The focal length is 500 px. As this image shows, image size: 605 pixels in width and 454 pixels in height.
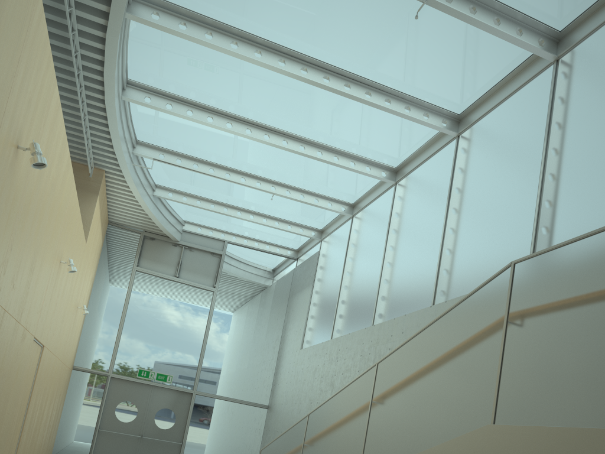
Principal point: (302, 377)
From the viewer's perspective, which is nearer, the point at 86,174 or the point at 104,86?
the point at 104,86

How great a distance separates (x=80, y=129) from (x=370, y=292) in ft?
17.2

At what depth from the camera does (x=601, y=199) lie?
4.53 metres

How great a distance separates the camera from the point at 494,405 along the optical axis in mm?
2948

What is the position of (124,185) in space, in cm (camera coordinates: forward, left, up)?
(971, 345, 371)

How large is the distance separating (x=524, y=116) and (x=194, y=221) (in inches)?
334

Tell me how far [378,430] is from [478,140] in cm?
458

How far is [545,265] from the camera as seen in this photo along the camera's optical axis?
9.23 ft

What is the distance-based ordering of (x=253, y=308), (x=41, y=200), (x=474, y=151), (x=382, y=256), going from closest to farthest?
1. (x=41, y=200)
2. (x=474, y=151)
3. (x=382, y=256)
4. (x=253, y=308)

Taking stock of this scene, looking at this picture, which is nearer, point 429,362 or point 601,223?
point 429,362

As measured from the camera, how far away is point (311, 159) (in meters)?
8.69

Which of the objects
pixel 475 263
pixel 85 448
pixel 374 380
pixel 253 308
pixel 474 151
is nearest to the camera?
pixel 374 380

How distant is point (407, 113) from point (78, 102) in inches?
181

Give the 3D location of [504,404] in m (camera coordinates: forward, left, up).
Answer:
(2.88, -1.16, -0.16)

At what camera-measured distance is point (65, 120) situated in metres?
7.59

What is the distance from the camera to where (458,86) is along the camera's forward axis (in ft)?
21.0

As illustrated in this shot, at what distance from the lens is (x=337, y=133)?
779 cm

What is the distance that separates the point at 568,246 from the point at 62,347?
27.6 feet

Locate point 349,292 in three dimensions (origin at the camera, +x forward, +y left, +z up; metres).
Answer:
(9.58, -0.90, 1.61)

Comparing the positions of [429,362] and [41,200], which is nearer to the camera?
[429,362]

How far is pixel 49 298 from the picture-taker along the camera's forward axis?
656 centimetres

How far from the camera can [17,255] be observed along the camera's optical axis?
4.50 meters

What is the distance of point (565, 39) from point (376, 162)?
3.46 m
